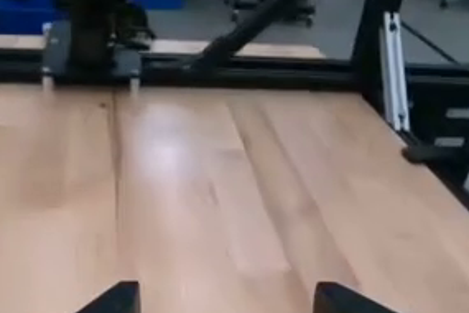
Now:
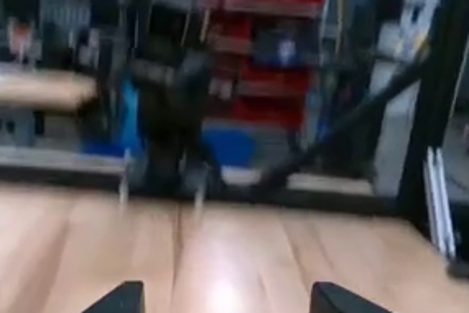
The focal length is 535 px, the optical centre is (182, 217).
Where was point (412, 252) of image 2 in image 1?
[366, 134]
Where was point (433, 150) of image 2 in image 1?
[390, 15]
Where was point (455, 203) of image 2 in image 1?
[408, 68]
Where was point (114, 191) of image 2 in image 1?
[36, 82]
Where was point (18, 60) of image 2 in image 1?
out of view
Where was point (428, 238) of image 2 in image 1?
[382, 114]
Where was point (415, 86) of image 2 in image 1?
out of view
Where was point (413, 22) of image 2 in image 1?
out of view
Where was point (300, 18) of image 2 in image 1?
out of view
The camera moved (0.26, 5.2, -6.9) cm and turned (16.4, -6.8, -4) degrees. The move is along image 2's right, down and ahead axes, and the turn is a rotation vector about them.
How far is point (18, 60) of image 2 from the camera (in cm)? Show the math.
In image 1: out of view, so can't triangulate
Estimated depth ≈ 280.9 cm
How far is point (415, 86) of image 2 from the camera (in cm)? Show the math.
In image 1: out of view, so can't triangulate
Estimated depth ≈ 72.4 cm
